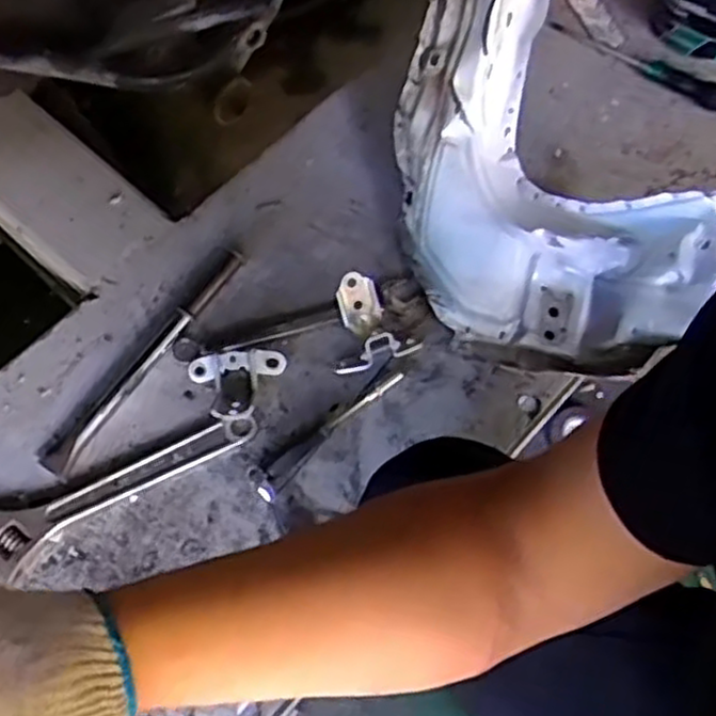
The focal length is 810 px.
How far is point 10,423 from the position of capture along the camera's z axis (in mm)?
907

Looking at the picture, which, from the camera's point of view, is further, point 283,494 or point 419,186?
point 419,186

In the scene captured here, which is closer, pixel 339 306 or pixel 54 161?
pixel 339 306

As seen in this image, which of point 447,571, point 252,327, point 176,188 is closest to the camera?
point 447,571

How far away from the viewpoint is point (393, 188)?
1021mm

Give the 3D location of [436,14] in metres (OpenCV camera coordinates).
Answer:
(0.099, -0.431, 1.015)

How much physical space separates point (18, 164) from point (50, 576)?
0.525 meters

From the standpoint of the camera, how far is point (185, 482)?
2.877 feet

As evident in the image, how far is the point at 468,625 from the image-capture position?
44.1 cm

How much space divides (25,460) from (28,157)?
0.403 m

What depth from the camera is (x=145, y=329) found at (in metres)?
0.958

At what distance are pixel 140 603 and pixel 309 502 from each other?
48.7 cm

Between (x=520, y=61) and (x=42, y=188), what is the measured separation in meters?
0.629

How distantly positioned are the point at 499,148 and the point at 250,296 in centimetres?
37.0

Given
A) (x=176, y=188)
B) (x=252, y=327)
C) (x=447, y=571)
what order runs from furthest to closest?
(x=176, y=188), (x=252, y=327), (x=447, y=571)

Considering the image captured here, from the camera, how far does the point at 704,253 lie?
0.883 m

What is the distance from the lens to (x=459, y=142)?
0.987m

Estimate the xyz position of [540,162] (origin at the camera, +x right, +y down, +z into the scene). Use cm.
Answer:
(23.8, -25.4, 105.7)

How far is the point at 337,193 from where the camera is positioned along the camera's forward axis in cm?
103.4

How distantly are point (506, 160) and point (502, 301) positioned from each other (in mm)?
202

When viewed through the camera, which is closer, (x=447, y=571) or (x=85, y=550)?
(x=447, y=571)

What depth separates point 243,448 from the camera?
89.1 cm

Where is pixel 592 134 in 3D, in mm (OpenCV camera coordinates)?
(305, -290, 1057)
